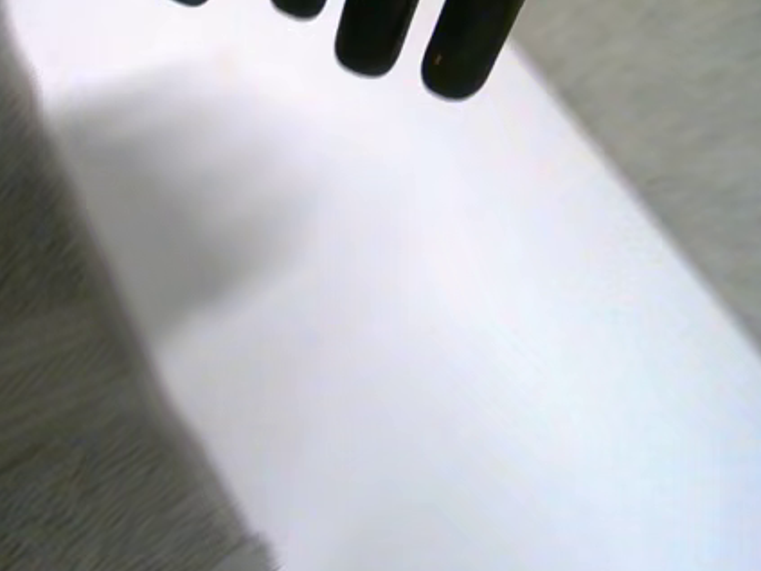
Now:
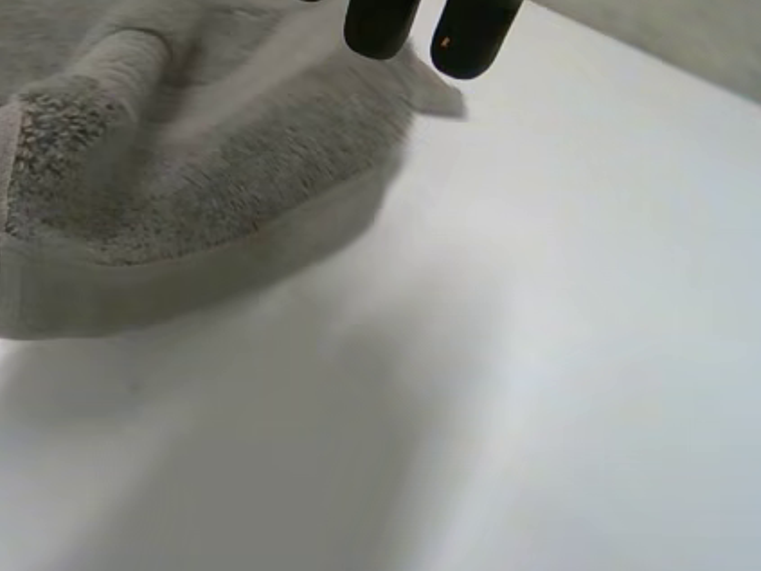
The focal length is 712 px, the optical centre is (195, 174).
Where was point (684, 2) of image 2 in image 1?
[644, 67]
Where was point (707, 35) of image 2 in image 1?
[649, 109]
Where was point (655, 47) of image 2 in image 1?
[596, 100]
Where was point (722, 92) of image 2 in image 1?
[633, 170]
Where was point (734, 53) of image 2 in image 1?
[663, 137]
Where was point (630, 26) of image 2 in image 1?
[583, 68]
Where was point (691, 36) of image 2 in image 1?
[633, 104]
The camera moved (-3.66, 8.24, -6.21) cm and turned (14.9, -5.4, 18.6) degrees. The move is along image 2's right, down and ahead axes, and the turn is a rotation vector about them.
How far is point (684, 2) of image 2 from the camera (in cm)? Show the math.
Same point in image 1: (644, 67)
Lens distortion: small
Without the rotation = (644, 67) rotated by (-14.9, 5.4, -18.6) degrees = (696, 96)
Parallax in y = 96 − 2 = 94 px
Pixels from centre = 96 − 174 = -78 px
Depth = (focal length × move down − pixels from centre × move ahead) ÷ parallax = (712 × 8.24 − (-78) × (-6.21)) ÷ 94 = (5866.88 − 484.38) ÷ 94 = 5382.5 ÷ 94 = 57.3 cm
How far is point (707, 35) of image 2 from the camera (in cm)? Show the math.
Same point in image 1: (649, 109)
Lens distortion: too large to triangulate
Depth ≈ 57.1 cm
